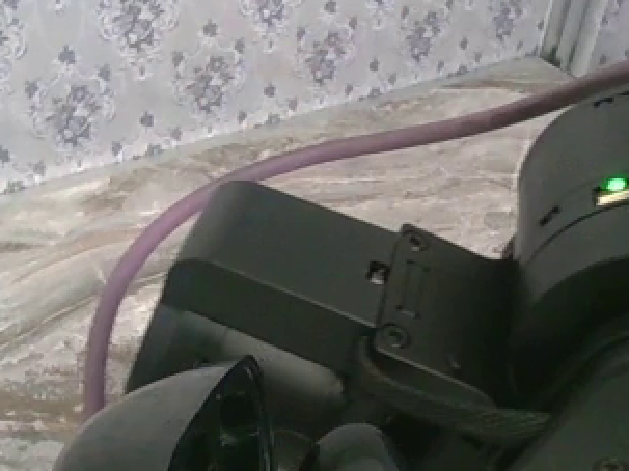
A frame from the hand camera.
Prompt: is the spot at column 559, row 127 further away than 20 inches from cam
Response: No

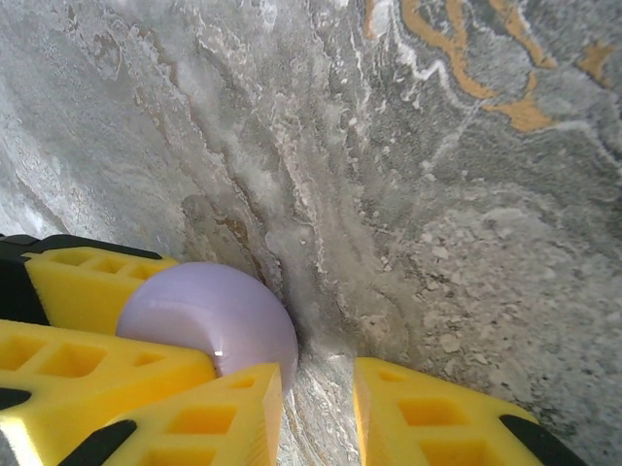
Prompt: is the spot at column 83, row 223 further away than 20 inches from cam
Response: No

